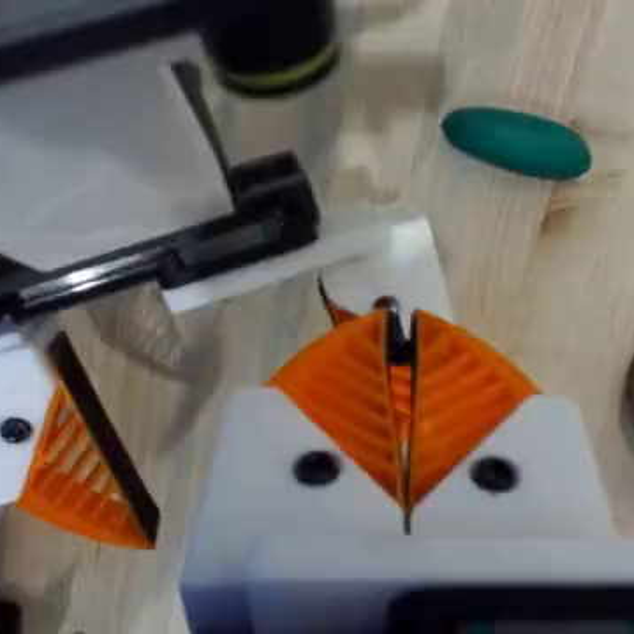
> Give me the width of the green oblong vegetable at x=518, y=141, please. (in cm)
3.2 centimeters
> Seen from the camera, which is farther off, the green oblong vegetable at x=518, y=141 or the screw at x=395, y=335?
the green oblong vegetable
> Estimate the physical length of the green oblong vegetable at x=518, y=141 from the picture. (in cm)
8.9 centimeters
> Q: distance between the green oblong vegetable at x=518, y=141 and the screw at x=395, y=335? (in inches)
7.8 inches
